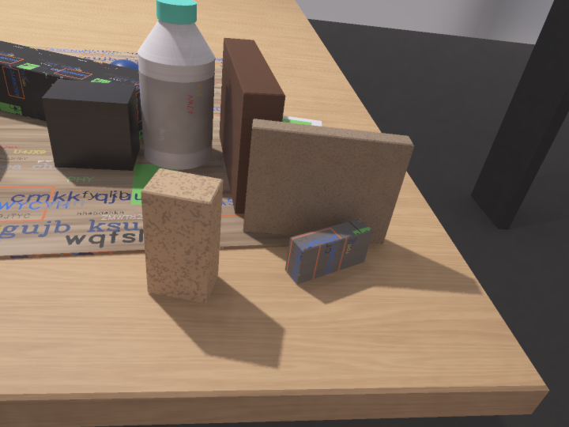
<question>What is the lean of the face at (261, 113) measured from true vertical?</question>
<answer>0 degrees.</answer>
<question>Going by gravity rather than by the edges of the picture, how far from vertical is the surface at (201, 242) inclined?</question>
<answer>0 degrees.</answer>
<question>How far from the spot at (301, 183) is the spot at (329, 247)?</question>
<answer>1.9 in.</answer>
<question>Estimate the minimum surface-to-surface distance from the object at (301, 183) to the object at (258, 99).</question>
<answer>0.3 in.</answer>
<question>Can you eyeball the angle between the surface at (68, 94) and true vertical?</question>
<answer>90 degrees.</answer>
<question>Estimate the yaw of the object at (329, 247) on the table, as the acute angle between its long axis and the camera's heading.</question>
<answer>54 degrees.</answer>
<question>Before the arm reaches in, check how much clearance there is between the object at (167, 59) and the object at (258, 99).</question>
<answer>0.4 in.</answer>
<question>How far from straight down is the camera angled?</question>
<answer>56 degrees.</answer>
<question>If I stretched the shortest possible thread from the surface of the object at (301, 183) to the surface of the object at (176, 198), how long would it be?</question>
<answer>1.9 in.</answer>
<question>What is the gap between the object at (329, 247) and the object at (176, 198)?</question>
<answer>1.8 in.</answer>
